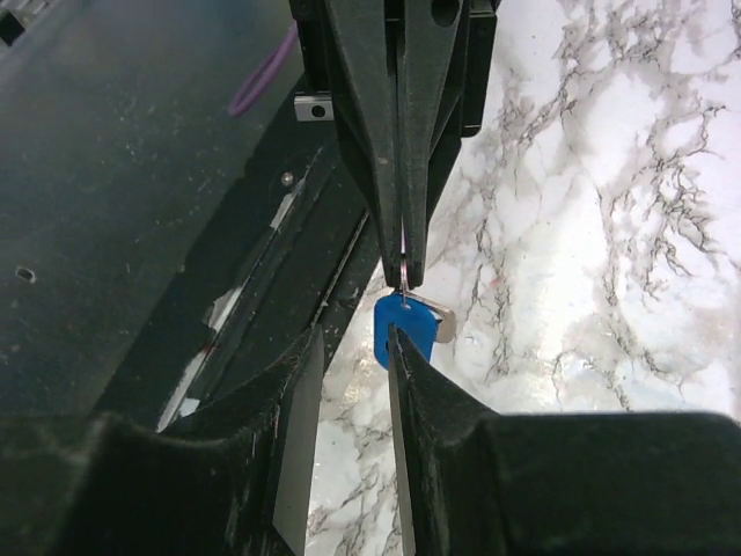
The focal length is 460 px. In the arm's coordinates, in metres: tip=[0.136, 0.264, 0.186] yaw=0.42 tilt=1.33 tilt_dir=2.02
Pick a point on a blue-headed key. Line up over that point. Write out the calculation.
Blue-headed key: pixel (402, 315)
Spot straight below the gripper: (392, 424)
Offset right in the image: about 0.015 m
Offset up in the image: about 0.007 m
Image right, in the arm's axes = (cos(yaw), sin(yaw)) = (cos(0.42), sin(0.42)) = (0.913, 0.408)
Image up, in the arm's axes = (-sin(yaw), cos(yaw)) = (-0.408, 0.913)
Move = offset right * image right + offset up * image up = 0.015 * (0.913, 0.408) + 0.007 * (-0.408, 0.913) = (0.011, 0.013) m
Goal = tip + move = (0.136, 0.264) + (0.011, 0.013) = (0.147, 0.277) m
Length of the move = sqrt(0.011^2 + 0.013^2) = 0.017 m
Lined up to begin with (within 0.02 m)? 0.017 < 0.02, so yes
